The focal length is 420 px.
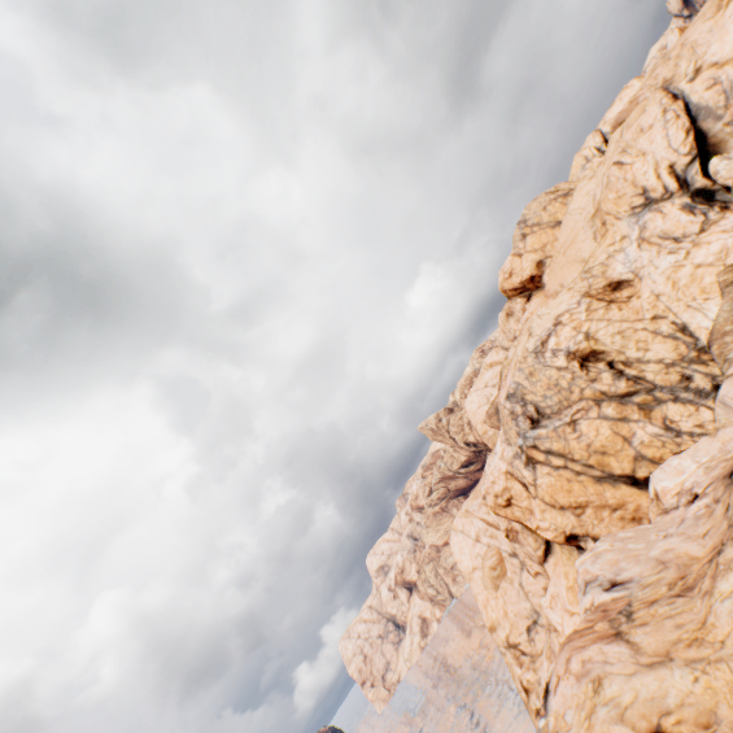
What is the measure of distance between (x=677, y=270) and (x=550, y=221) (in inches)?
1013

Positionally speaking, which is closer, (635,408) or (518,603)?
(635,408)

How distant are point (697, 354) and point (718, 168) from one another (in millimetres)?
12902

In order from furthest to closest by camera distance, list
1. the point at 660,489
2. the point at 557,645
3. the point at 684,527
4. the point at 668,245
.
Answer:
the point at 557,645
the point at 668,245
the point at 660,489
the point at 684,527

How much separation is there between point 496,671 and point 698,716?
75421mm

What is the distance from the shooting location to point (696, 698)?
34.5 feet

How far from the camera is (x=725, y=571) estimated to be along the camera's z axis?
12.7 m

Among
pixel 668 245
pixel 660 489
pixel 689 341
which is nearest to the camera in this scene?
pixel 660 489

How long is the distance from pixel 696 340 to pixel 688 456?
442 inches

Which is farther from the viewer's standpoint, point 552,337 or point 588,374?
point 552,337

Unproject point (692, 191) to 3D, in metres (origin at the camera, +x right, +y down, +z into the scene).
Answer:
(22.95, -12.16, 30.39)

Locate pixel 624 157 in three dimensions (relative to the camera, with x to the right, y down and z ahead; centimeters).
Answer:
(2000, -1594, 3330)

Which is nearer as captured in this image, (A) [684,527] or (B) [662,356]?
(A) [684,527]

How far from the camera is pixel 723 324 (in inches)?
955

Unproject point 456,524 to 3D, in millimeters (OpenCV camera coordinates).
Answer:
(13845, 24047, 62094)

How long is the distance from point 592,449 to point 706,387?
308 inches

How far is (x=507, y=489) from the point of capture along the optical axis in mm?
37949

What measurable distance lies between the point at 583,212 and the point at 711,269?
596 inches

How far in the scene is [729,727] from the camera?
9.51 metres

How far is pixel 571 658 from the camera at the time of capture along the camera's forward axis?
46.8ft

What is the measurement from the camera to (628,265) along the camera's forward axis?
33019 millimetres

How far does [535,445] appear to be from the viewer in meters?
33.1

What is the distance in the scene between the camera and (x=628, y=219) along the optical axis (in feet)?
111
